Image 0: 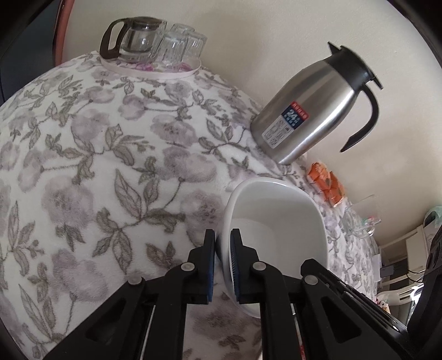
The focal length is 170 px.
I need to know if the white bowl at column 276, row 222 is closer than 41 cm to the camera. Yes.
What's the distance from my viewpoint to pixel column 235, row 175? Around 23 cm.
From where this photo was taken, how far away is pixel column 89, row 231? Around 13 cm.
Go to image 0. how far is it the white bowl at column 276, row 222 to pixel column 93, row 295 Around 21 cm.
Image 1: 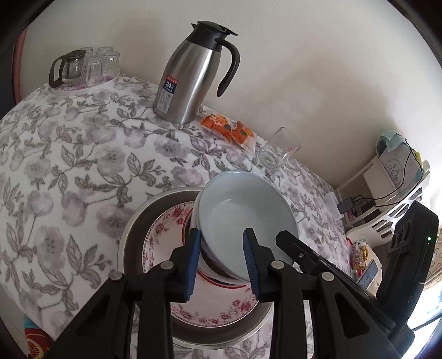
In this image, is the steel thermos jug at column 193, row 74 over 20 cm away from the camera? Yes.
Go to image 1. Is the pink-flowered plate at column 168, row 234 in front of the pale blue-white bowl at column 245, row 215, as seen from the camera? No.
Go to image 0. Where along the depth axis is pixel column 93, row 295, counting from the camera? Around 11 cm.
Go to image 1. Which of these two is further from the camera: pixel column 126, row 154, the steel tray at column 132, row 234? Pixel column 126, row 154.
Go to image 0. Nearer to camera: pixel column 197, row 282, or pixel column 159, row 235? Pixel column 197, row 282.
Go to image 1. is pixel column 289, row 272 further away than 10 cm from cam No.
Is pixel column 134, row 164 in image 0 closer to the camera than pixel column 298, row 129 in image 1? Yes.
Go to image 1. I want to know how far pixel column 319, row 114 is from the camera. Around 50 cm.
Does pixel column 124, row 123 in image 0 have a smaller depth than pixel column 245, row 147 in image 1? Yes.
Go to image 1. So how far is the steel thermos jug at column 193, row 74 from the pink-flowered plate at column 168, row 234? Around 34 cm.
